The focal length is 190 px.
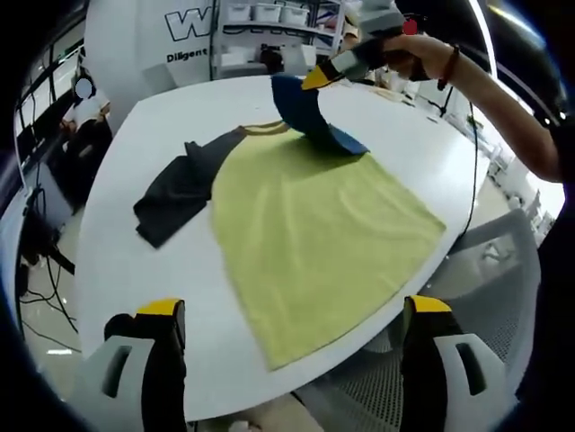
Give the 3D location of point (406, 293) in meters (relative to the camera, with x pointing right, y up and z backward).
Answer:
(0.151, -0.103, -0.204)

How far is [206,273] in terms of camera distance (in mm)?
196

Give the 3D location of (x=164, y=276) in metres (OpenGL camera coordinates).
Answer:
(-0.151, -0.072, -0.182)

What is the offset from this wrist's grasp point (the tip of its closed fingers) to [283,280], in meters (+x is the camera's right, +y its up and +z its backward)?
(-0.007, -0.021, -0.079)

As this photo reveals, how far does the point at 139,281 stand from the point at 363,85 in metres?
1.643

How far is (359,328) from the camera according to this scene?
175 millimetres

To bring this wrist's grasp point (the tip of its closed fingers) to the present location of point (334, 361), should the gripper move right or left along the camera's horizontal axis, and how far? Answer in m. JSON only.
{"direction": "right", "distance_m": 0.046}

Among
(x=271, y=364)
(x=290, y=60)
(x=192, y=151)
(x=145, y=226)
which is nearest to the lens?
(x=271, y=364)

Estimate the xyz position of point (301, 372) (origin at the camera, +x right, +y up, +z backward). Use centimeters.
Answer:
(0.9, -15.4, -14.2)

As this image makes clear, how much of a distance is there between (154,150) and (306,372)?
1.592ft

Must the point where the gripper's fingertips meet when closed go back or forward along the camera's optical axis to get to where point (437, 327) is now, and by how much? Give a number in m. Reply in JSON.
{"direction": "back", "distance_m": 0.066}

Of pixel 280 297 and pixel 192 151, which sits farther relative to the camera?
pixel 192 151

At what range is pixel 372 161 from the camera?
37.9 centimetres

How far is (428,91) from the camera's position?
2709 millimetres

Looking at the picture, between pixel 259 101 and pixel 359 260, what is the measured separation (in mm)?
580

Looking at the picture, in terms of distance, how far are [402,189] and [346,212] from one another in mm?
160

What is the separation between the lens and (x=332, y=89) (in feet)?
2.729

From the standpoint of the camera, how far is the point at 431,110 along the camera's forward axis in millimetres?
1295

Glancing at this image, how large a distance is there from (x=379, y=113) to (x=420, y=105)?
4.287 ft

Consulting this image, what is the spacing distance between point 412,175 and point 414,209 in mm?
133

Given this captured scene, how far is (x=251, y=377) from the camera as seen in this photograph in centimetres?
13.3

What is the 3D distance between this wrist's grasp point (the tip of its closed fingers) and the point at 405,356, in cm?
8.8

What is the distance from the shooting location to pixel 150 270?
0.597 feet

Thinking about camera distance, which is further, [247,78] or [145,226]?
[247,78]

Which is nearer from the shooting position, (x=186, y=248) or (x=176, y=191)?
(x=186, y=248)

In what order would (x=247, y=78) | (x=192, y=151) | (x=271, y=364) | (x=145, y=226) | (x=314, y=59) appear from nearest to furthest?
(x=271, y=364), (x=145, y=226), (x=192, y=151), (x=247, y=78), (x=314, y=59)

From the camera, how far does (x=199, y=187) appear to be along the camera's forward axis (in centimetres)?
26.8
